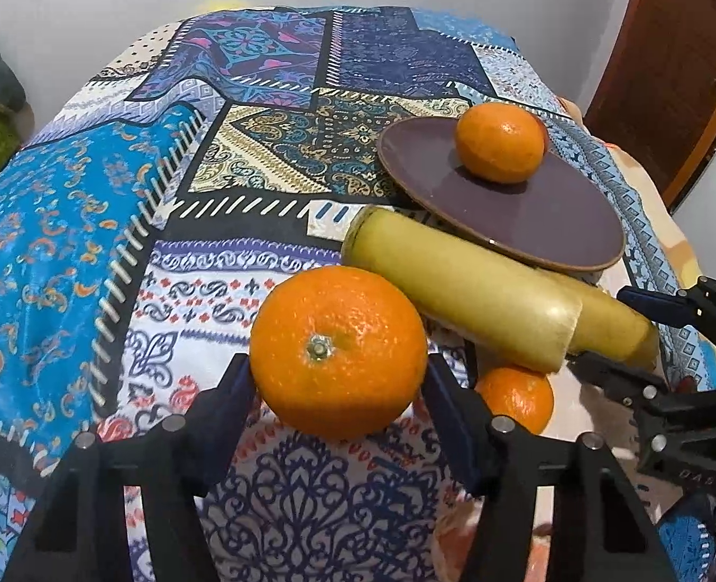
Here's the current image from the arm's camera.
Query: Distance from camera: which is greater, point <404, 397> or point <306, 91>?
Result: point <306, 91>
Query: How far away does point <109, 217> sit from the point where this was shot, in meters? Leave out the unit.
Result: 0.151
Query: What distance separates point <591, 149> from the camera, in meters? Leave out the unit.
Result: 0.270
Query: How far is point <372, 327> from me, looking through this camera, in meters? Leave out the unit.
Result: 0.098
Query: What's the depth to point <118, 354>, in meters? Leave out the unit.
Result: 0.117
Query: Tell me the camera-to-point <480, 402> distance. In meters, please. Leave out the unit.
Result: 0.087
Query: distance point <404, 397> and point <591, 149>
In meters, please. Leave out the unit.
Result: 0.358
